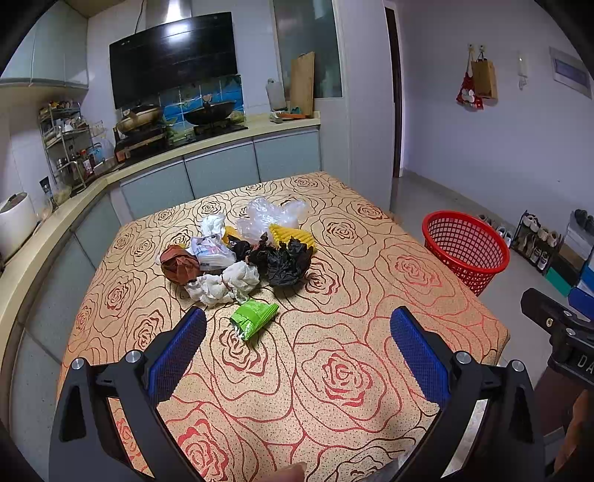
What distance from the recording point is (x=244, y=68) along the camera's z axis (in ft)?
3.98

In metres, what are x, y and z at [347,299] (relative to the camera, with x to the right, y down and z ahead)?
(0.064, 0.068, 0.280)

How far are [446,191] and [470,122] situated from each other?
2.506 ft

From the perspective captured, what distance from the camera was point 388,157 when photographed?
43.96 inches

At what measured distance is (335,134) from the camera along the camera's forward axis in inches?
41.46

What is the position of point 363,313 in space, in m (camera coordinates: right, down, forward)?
(0.081, 0.080, 0.260)

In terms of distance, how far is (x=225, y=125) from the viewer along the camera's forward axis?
3.914ft

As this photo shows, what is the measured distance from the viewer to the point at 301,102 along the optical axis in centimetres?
112.4

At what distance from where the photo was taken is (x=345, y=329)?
0.24 meters

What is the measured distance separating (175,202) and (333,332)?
1.08m

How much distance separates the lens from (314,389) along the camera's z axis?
0.19m

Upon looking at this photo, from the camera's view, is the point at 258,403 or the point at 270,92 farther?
the point at 270,92

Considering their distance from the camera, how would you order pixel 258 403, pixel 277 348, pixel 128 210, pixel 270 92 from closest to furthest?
pixel 258 403 → pixel 277 348 → pixel 128 210 → pixel 270 92

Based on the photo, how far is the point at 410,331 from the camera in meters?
0.09

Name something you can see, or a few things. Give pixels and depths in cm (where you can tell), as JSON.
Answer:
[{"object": "table", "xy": [334, 389], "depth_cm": 18.8}, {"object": "green wrapper", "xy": [253, 318], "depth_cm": 24.2}, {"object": "clear plastic bag", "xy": [269, 215]}, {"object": "brown paper ball", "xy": [179, 263], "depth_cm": 25.5}]

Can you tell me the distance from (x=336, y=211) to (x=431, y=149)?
6.931ft

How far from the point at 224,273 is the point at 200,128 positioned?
1.22 m

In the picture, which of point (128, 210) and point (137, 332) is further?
point (128, 210)
